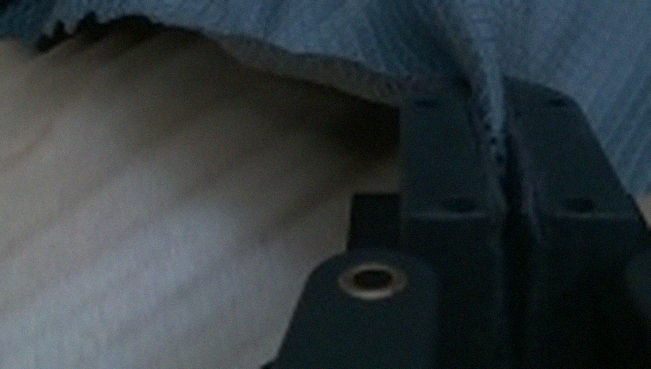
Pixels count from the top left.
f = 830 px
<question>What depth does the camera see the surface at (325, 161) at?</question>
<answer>0.156 m</answer>
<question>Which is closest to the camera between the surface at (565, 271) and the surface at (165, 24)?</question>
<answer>the surface at (565, 271)</answer>
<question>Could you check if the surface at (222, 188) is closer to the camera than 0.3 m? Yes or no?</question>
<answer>yes</answer>
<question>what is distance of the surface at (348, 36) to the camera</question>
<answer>0.143 m</answer>
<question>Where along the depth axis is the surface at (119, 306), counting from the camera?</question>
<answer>0.146 m</answer>
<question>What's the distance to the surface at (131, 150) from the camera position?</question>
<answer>0.159 m</answer>
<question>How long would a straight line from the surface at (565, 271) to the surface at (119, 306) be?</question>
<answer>0.091 m</answer>
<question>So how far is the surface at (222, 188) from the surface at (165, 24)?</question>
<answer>0.039 m</answer>
